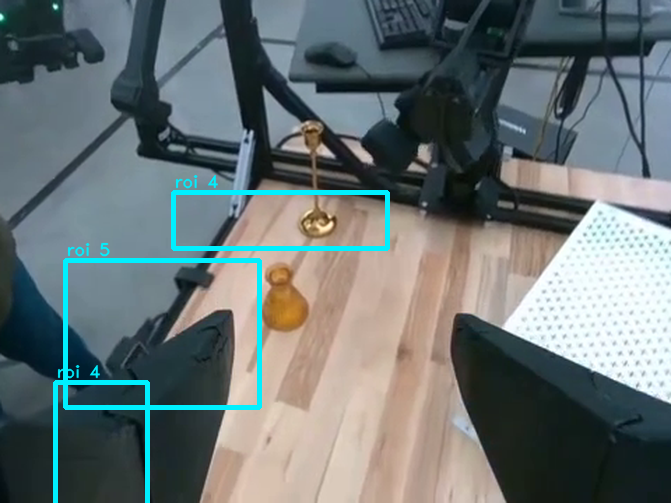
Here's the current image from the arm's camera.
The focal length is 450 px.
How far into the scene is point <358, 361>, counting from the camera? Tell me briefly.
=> 61.6 cm, roughly.
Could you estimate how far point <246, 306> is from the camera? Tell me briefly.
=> Around 67.1 cm.
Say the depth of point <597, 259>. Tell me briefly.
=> 55.2 cm from the camera.
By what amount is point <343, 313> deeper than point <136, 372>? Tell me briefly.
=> 59.5 cm.
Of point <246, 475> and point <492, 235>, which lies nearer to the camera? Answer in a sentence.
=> Point <246, 475> sits closer.
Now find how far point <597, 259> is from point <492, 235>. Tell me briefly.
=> 22.0 cm
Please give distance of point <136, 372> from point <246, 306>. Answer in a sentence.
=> I'd say 61.1 cm.
